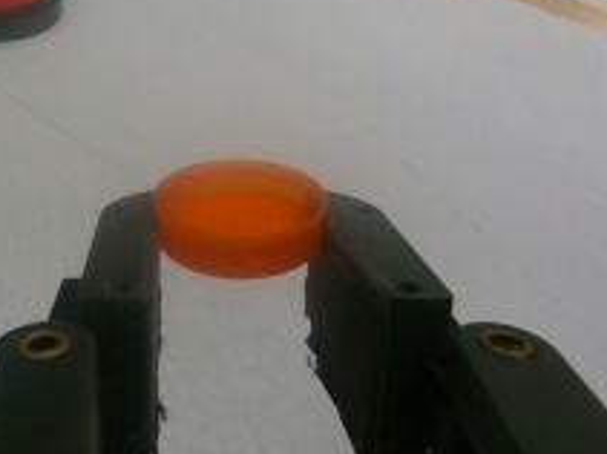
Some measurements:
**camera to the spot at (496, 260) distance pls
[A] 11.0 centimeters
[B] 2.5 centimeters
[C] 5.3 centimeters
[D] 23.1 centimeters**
[D] 23.1 centimeters

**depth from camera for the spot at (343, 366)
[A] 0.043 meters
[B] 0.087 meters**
[B] 0.087 meters

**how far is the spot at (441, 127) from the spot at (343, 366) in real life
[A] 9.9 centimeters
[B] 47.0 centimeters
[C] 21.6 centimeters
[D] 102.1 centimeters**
[C] 21.6 centimeters

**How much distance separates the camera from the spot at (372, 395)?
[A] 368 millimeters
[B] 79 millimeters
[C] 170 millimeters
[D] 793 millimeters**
[B] 79 millimeters

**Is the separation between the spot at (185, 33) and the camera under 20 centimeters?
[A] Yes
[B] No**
[B] No

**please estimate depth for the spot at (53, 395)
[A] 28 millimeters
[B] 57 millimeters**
[B] 57 millimeters

